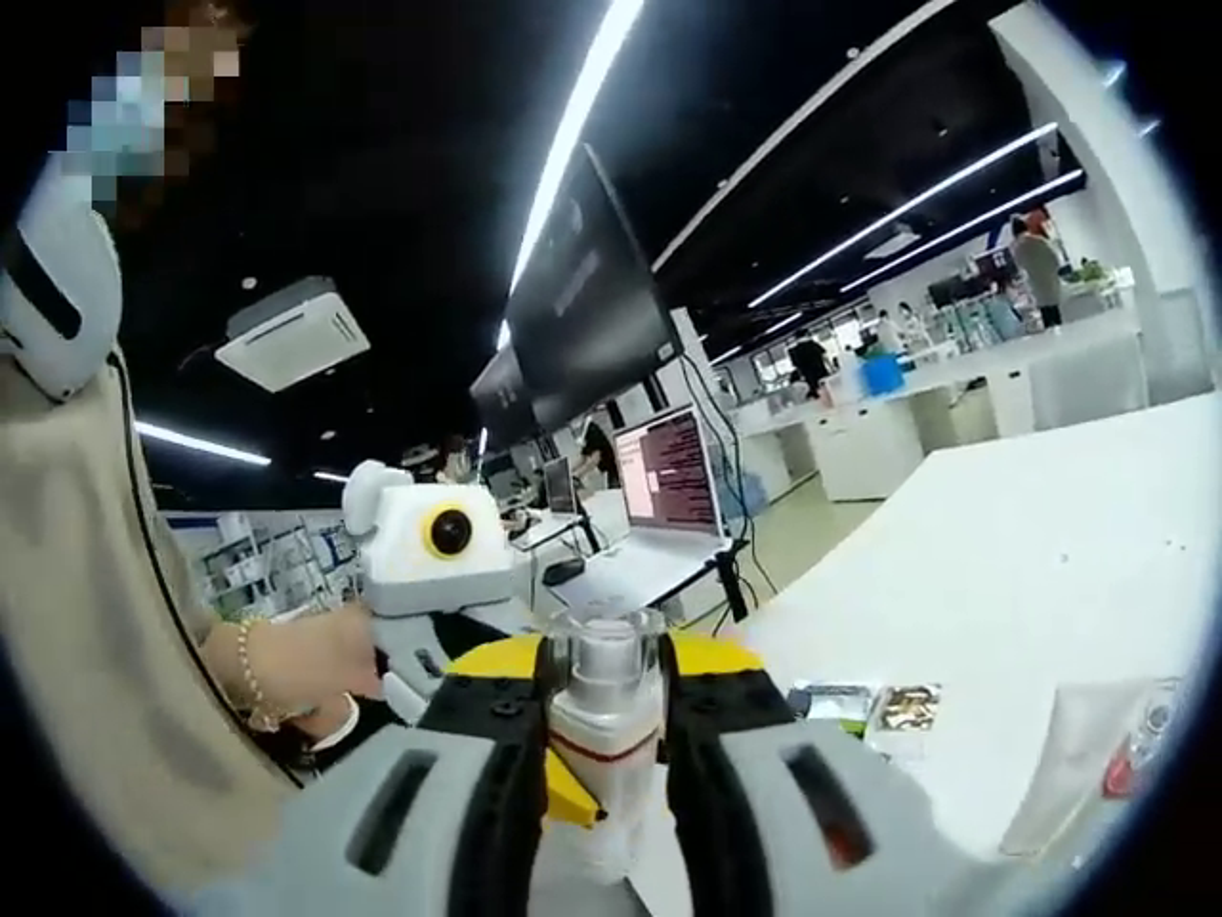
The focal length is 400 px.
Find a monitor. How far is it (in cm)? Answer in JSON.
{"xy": [669, 486], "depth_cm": 73.9}
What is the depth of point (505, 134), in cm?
155.3
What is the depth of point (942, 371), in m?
2.08
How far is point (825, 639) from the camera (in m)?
0.45
